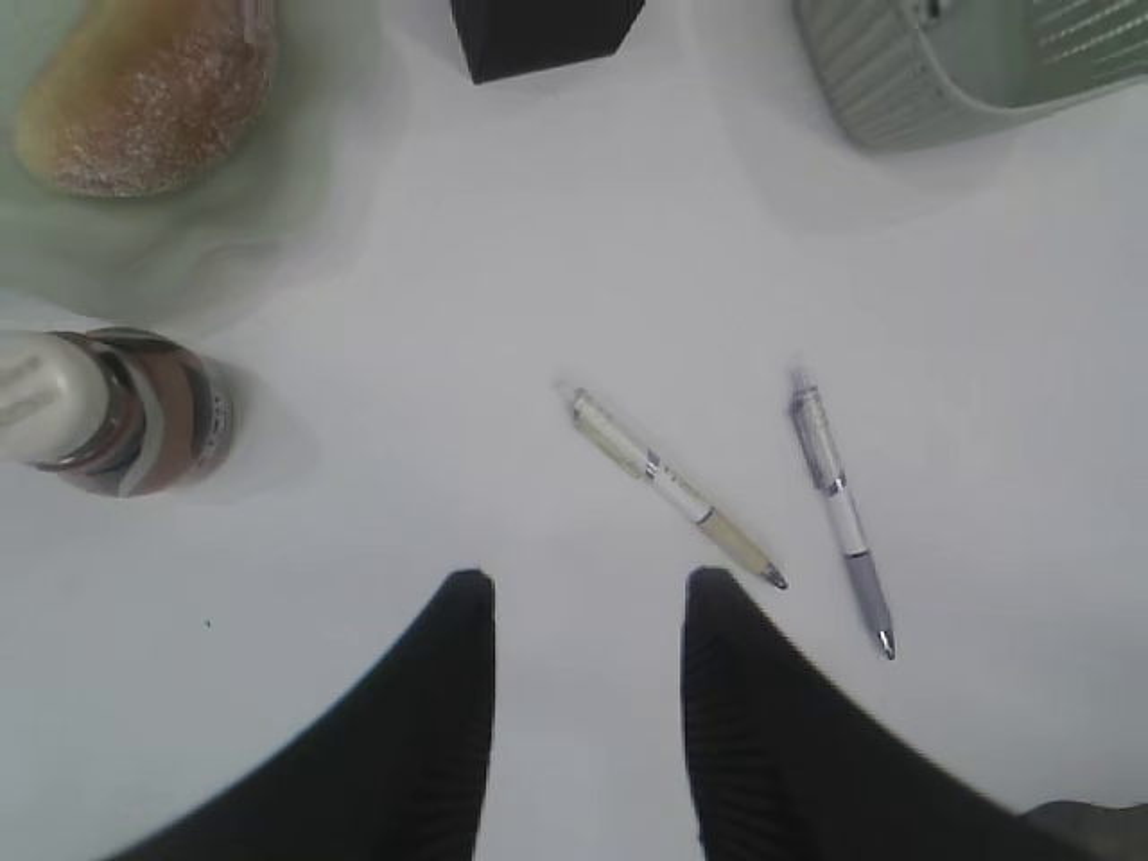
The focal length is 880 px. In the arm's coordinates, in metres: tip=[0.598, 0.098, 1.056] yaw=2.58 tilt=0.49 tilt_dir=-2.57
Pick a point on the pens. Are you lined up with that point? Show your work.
Pens: pixel (675, 488)
Where the gripper would land: (441, 517)
Gap right in the image ≈ 0.107 m
Gap up in the image ≈ 0.013 m
Image right, in the arm's axes = (cos(yaw), sin(yaw)) = (cos(2.58), sin(2.58)) = (-0.846, 0.533)
Image up, in the arm's axes = (-sin(yaw), cos(yaw)) = (-0.533, -0.846)
Move = gap right * image right + gap up * image up = 0.107 * (-0.846, 0.533) + 0.013 * (-0.533, -0.846) = (-0.097, 0.046) m
Target = tip + move = (0.598, 0.098) + (-0.097, 0.046) = (0.501, 0.144) m
Distance to move = sqrt((-0.097)^2 + 0.046^2) = 0.107 m
Lined up (within 0.02 m)? 0.107 >= 0.02, so no
